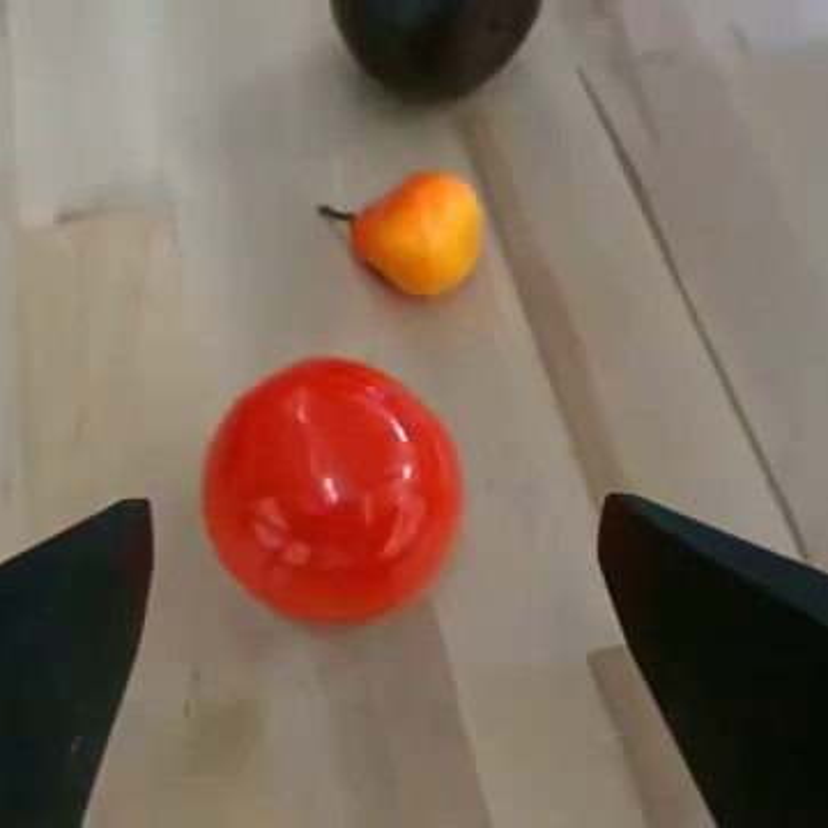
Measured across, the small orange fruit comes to 0.03 m.
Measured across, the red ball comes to 0.05 m.
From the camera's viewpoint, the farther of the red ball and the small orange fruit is the small orange fruit.
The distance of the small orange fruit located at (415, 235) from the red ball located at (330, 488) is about 0.08 m.
